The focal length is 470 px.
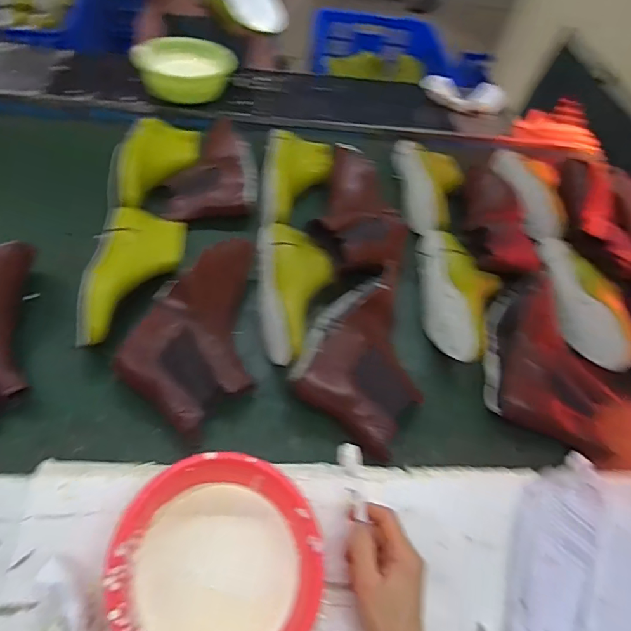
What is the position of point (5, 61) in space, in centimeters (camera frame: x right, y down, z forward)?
(-68.3, -56.0, 96.2)

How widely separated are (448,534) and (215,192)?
63.0 centimetres

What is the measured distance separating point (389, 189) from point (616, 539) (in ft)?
2.197

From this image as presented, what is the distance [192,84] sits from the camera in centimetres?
94.6

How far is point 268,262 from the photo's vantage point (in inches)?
27.44

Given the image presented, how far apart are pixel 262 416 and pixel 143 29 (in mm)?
1089

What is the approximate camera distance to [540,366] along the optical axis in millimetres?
699

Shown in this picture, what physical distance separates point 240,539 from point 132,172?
594 mm

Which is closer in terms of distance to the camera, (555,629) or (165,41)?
(555,629)

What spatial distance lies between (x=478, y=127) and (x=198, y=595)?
42.65 inches

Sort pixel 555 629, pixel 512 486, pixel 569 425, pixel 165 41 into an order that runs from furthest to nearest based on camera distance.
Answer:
pixel 165 41
pixel 569 425
pixel 512 486
pixel 555 629

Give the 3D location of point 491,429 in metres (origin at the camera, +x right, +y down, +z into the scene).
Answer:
(0.253, 0.163, 0.710)

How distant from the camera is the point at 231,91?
3.343ft

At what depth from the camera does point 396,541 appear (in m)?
0.496

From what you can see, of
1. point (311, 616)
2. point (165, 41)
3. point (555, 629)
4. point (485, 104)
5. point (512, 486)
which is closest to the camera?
point (311, 616)

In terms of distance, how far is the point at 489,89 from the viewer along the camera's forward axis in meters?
1.138

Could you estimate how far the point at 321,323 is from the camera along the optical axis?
2.354 ft

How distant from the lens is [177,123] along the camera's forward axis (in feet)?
3.132

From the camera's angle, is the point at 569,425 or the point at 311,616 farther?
the point at 569,425

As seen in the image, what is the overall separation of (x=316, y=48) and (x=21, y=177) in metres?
1.061

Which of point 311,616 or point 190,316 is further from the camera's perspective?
point 190,316

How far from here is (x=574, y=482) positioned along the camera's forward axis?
0.612 metres

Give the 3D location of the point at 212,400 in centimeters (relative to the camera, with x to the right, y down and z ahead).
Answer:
(-13.2, 10.7, 59.9)
